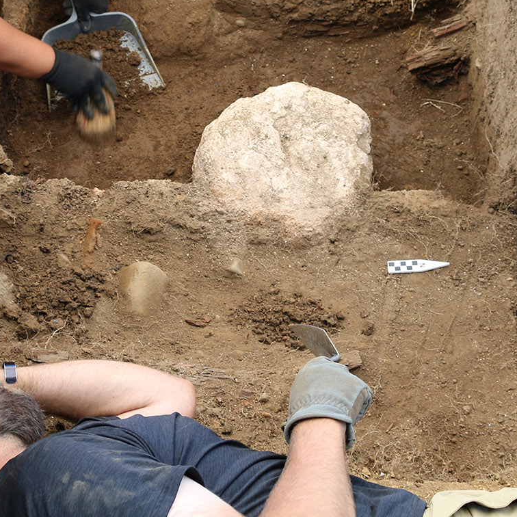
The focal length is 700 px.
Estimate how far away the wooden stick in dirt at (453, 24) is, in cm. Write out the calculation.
Edge pixels: (431, 35), (469, 18)
True size ≈ 20.7 cm
Size in the image = √((469 − 431)² + (35 − 18)²) = 42 px
Depth = focal length × true size / size in the image = 700 × 20.7 / 42 = 345.0 cm
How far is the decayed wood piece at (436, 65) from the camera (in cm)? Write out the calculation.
Edge pixels: (410, 72), (467, 50)
True size ≈ 30.7 cm
Size in the image = √((467 − 410)² + (72 − 50)²) = 61 px
Depth = focal length × true size / size in the image = 700 × 30.7 / 61 = 352.3 cm
